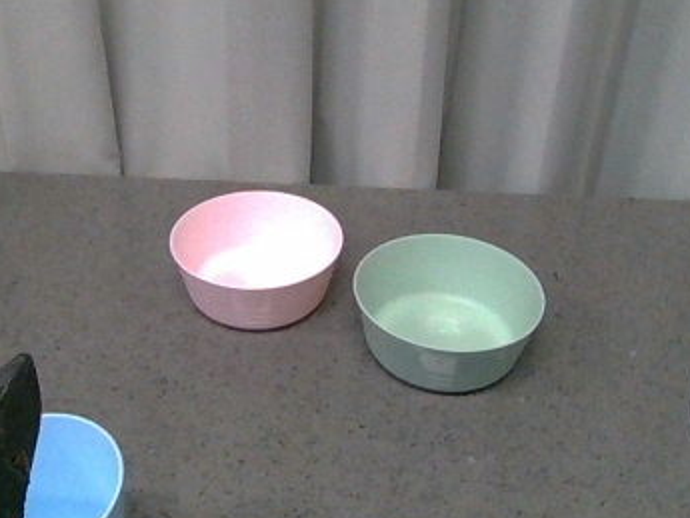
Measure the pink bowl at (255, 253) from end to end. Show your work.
Actual span ≈ 11.2 cm
Endpoints: (175, 260), (335, 260)
Apparent span = 335 − 175 = 160 px
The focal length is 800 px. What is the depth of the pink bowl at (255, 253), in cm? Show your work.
Distance = focal length × actual span / apparent span = 800 × 11.2 / 160 = 56.0 cm
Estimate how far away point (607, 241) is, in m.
0.633
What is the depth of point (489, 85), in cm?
68.7
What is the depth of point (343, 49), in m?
0.670
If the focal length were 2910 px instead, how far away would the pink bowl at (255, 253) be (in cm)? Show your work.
Distance = focal length × actual span / apparent span = 2910 × 11.2 / 160 = 203.7 cm
